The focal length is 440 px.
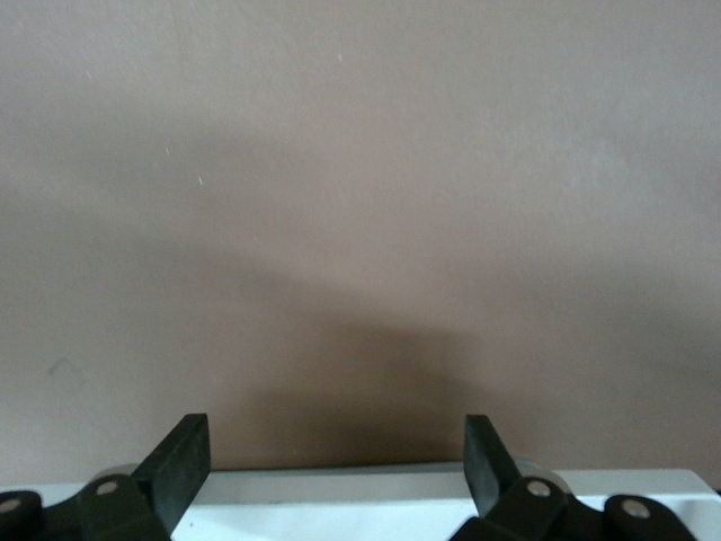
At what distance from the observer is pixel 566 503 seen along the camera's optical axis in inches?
4.03

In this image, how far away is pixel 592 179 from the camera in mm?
256

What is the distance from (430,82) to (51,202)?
24.4cm

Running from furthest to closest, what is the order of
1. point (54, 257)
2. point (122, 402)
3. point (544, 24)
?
point (122, 402)
point (54, 257)
point (544, 24)

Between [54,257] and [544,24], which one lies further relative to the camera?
[54,257]

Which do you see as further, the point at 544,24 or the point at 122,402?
the point at 122,402

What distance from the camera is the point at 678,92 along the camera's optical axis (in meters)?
0.241

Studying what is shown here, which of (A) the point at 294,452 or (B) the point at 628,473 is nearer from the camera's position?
(B) the point at 628,473

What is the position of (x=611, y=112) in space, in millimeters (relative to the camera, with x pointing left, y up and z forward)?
(-140, 93, 245)

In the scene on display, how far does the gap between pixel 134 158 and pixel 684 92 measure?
12.58 inches

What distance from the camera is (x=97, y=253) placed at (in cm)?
28.0

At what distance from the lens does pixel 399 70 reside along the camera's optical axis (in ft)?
0.798

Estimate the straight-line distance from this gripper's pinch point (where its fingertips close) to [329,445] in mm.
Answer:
166

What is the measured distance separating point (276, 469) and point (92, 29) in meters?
0.307

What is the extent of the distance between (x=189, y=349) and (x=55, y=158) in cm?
14.5

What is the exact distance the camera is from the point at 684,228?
0.861ft

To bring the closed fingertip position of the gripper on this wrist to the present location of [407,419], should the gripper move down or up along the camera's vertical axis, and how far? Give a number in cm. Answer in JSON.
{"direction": "down", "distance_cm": 4.0}

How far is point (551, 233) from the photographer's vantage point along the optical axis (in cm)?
26.7

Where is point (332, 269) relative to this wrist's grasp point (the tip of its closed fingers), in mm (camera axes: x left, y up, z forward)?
(9, 66, 114)

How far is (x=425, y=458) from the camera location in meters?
0.318

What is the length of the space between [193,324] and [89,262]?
0.077 meters

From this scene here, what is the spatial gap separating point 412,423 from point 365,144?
19.2 cm

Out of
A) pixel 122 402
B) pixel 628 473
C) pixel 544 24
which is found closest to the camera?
pixel 544 24

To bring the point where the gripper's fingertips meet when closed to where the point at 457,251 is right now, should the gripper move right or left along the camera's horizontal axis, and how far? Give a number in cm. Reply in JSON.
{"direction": "right", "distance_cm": 6.9}

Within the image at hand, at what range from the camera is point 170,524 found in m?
0.124

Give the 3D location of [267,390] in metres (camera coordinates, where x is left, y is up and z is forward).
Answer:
(0.068, -0.081, 0.306)

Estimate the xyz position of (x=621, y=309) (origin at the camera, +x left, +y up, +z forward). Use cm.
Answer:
(-16.6, -2.2, 27.9)
